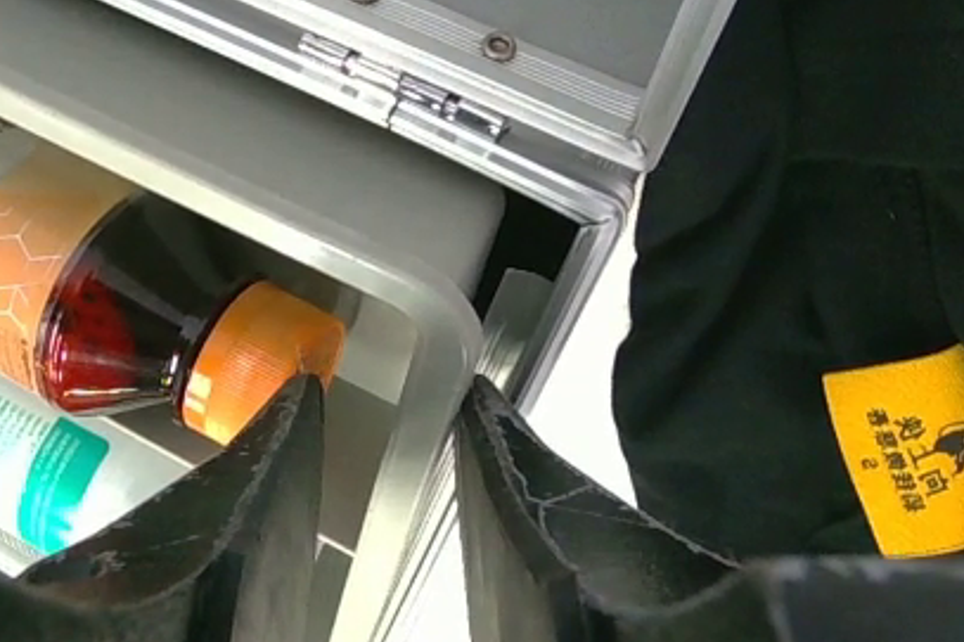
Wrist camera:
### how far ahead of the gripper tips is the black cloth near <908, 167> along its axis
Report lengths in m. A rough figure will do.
0.05 m.

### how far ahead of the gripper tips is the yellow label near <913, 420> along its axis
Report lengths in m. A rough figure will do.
0.02 m.

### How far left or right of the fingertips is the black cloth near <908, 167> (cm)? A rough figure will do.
Right by 10 cm.

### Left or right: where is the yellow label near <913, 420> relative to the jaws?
Right.

